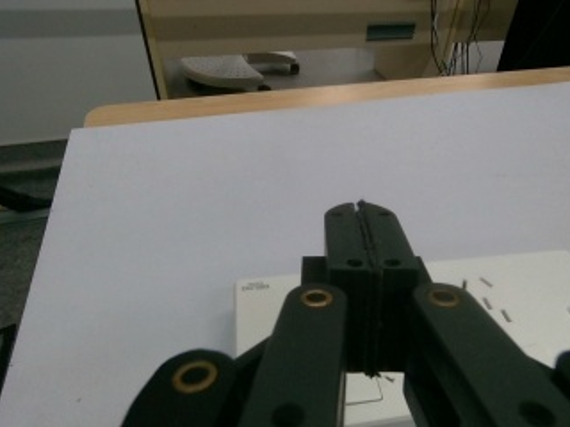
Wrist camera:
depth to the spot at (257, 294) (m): 0.212
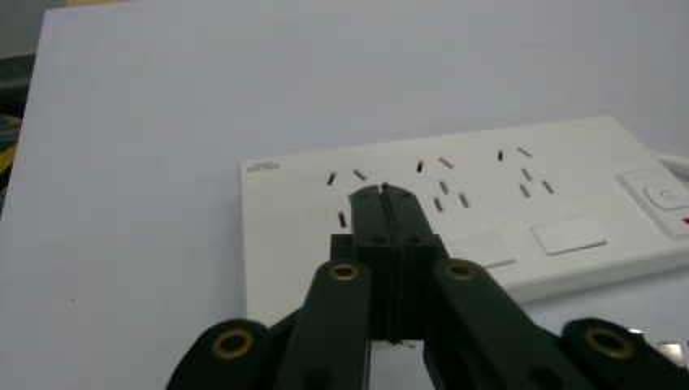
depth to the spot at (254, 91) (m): 0.243
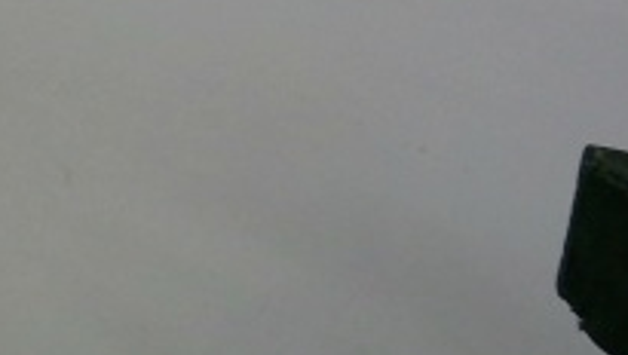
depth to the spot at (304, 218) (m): 0.205
